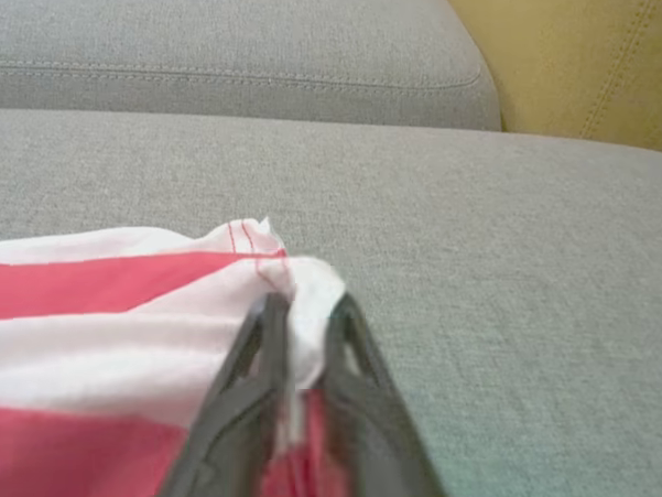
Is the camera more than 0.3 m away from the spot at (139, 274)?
No
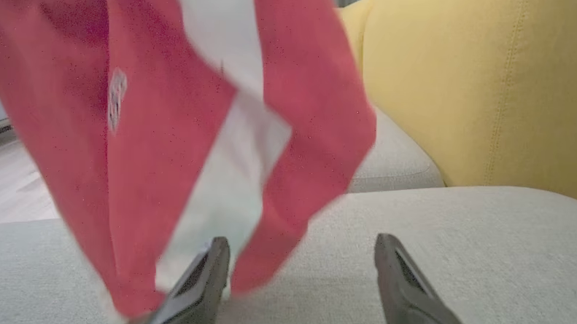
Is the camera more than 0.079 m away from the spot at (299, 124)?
Yes
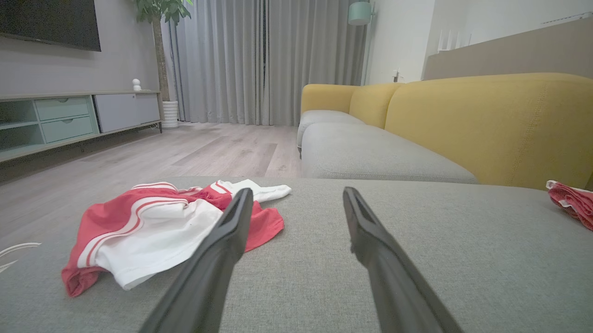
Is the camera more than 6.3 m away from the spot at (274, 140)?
No
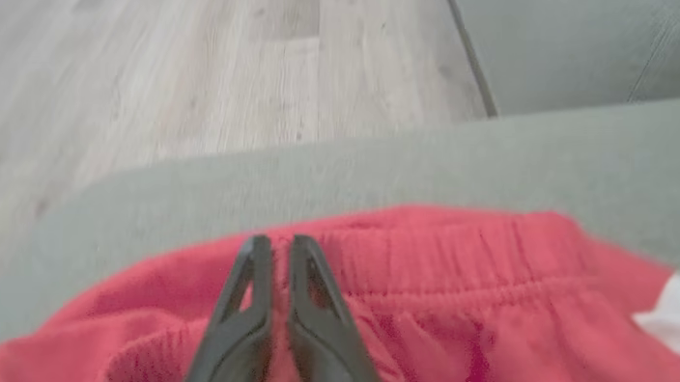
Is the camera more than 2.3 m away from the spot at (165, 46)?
No
